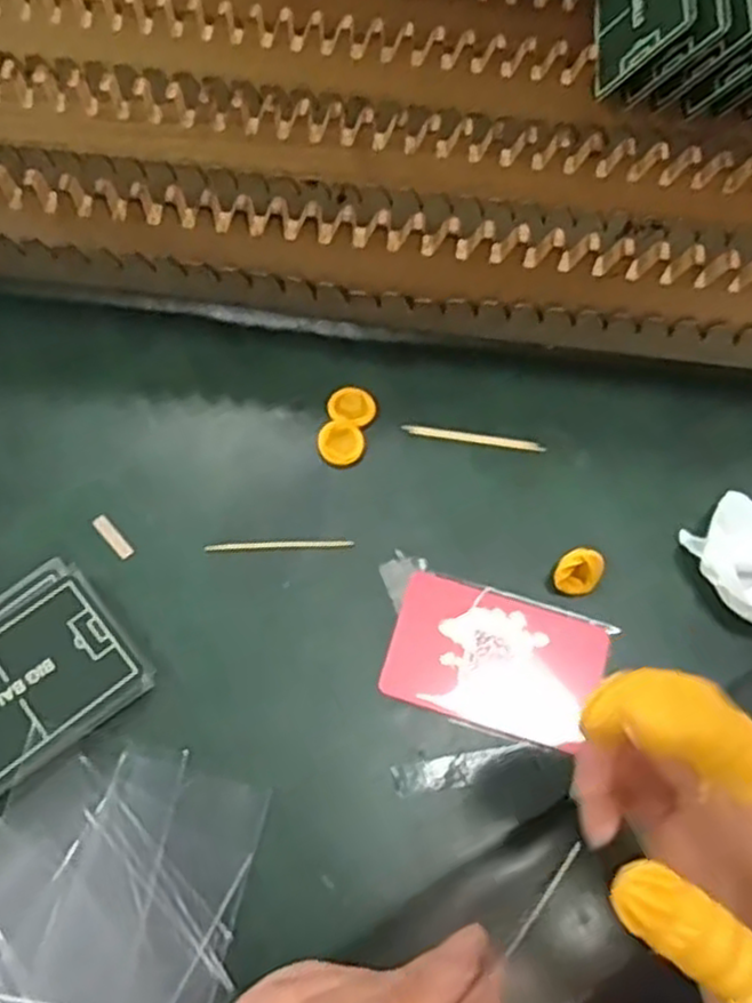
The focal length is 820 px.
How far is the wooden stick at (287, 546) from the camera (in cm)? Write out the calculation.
Endpoints: (204, 548), (353, 543)
True size ~ 6.4 cm
Apparent size = sqrt((353 - 204)**2 + (548 - 543)**2) = 149 px
Depth = focal length * true size / apparent size = 820 * 6.4 / 149 = 35.2 cm
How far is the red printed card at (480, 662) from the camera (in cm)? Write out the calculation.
Endpoints: (395, 620), (602, 679)
True size ~ 8.8 cm
Apparent size = sqrt((602 - 395)**2 + (679 - 620)**2) = 215 px
Depth = focal length * true size / apparent size = 820 * 8.8 / 215 = 33.6 cm
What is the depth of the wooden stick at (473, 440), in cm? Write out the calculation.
Endpoints: (401, 428), (546, 448)
True size ~ 6.7 cm
Apparent size = sqrt((546 - 401)**2 + (448 - 428)**2) = 146 px
Depth = focal length * true size / apparent size = 820 * 6.7 / 146 = 37.6 cm
